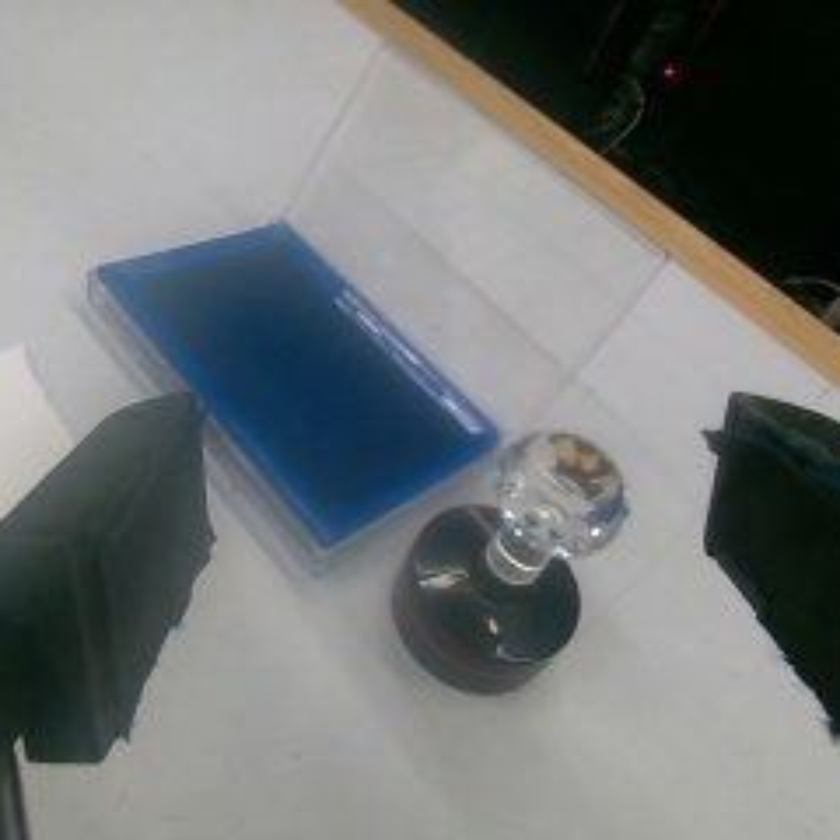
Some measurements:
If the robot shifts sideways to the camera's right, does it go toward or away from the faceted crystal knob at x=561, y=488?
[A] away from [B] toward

B

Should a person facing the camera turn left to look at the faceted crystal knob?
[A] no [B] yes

B

